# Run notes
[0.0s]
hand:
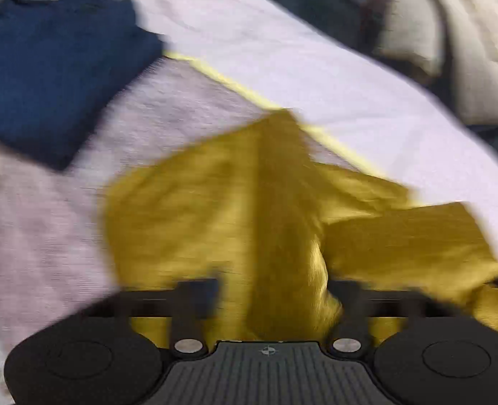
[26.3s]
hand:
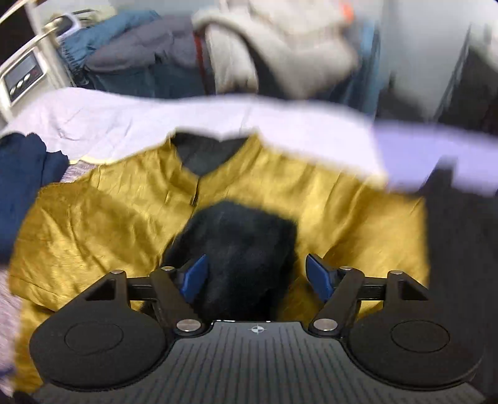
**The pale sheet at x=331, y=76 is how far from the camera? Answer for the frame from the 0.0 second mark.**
13.8 in.

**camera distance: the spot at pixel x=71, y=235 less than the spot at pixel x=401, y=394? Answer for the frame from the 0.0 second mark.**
No.

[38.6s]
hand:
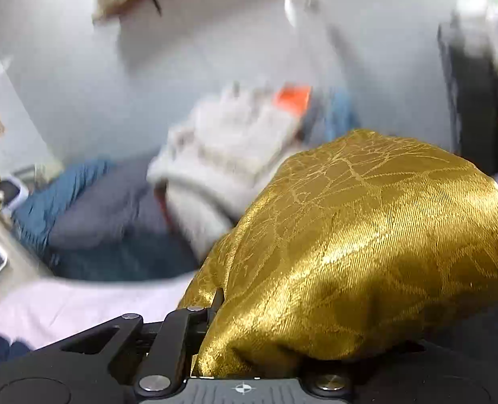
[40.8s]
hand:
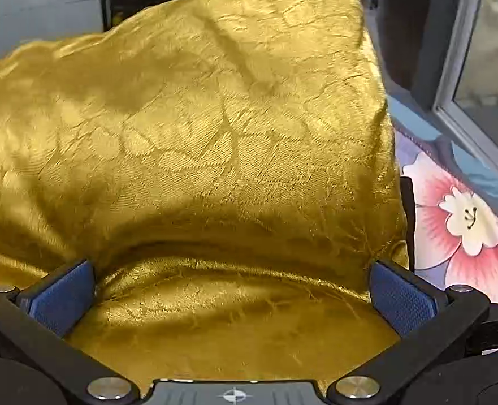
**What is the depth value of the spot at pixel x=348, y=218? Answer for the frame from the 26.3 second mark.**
8.9 in.

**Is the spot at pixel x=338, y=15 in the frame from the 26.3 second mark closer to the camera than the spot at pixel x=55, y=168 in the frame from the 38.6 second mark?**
Yes.

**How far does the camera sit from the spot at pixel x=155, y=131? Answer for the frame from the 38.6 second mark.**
63.5 in.

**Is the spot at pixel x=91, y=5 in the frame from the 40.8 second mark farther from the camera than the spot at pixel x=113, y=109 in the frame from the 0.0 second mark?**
Yes.

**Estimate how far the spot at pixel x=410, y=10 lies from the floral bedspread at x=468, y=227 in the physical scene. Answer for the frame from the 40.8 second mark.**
71.7 in.

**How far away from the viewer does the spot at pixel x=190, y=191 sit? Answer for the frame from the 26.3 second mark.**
11.0 in.

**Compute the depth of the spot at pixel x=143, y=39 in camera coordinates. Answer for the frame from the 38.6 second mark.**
49.7 in.

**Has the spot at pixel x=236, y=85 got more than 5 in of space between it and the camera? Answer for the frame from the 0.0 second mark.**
Yes.

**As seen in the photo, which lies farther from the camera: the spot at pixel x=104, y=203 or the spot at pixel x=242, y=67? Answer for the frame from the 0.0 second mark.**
The spot at pixel x=242, y=67.

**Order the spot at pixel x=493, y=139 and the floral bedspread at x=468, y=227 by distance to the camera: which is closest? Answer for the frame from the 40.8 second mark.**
The floral bedspread at x=468, y=227.

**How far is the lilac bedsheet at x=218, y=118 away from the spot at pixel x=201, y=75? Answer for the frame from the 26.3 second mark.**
16.6 in.

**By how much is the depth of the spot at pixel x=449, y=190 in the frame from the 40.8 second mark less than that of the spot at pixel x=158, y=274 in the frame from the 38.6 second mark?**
27.7 in.

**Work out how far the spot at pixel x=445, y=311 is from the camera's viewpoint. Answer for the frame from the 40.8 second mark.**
3.2 in.

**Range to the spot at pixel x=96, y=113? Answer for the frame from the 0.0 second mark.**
12.7 in.

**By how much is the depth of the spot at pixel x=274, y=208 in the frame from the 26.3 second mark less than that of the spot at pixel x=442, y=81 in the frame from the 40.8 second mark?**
56.1 in.

